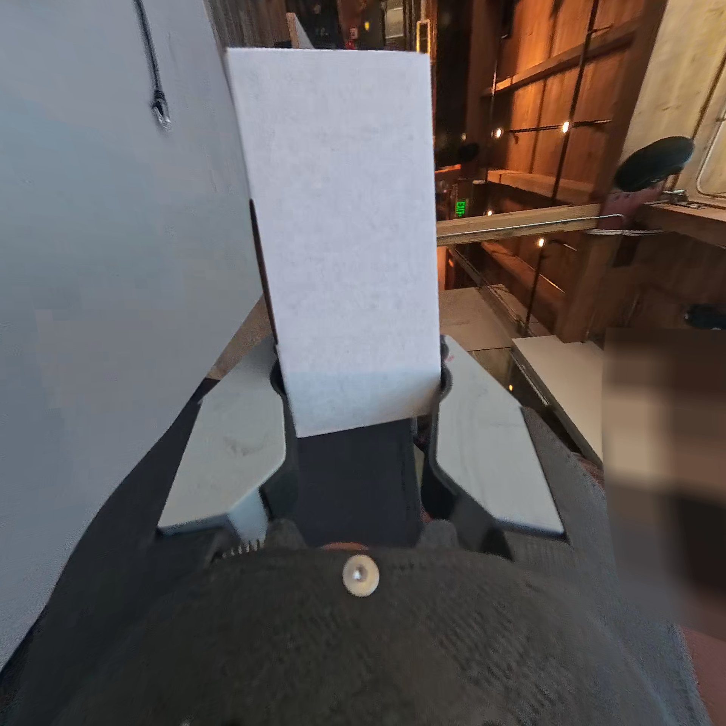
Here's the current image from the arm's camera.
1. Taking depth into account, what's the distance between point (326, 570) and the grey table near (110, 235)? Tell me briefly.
Estimated: 38.8 cm.
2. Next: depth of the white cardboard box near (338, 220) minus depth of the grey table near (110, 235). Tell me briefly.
Estimated -21.6 cm.
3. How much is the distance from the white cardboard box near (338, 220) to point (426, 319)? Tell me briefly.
4.0 cm
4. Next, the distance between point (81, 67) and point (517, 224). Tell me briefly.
I get 295.5 cm.
